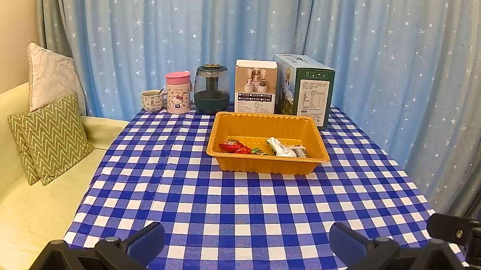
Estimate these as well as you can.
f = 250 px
### If the items were listed from top to bottom as they appear in the image, would the white wrapper come before the pink Hello Kitty jar?
Options: no | yes
no

### Which direction, left or right from the camera's perspective, does the white wrapper travel if someone pushes it directly away from the pink Hello Kitty jar?
Options: left | right
right

### Suppose a coordinate system puts the white wrapper at a lower x than the pink Hello Kitty jar. Toward which image side, left or right, does x increase?
Options: right | left
left

### If you rotated this photo by 180 degrees, would the pink Hello Kitty jar be the lower of the two, compared with the white wrapper?
Options: no | yes
yes

